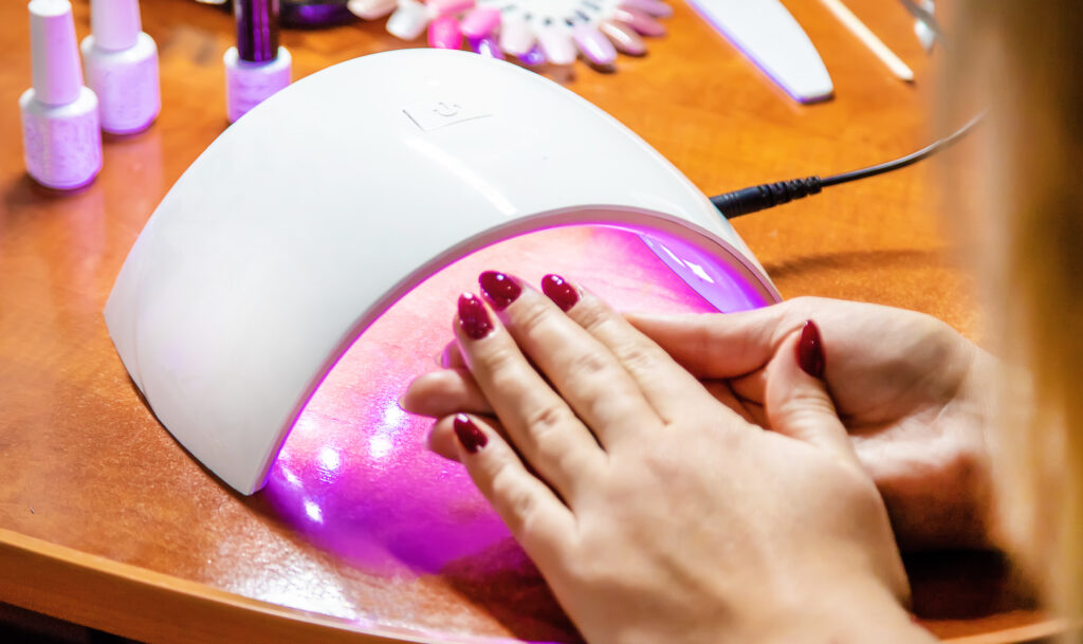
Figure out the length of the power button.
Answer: Around 2.6 cm.
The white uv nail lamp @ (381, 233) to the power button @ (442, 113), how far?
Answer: Around 5.6 cm.
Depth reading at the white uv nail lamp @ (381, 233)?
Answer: Around 49.8 cm.
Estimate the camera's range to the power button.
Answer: Around 53.4 cm.
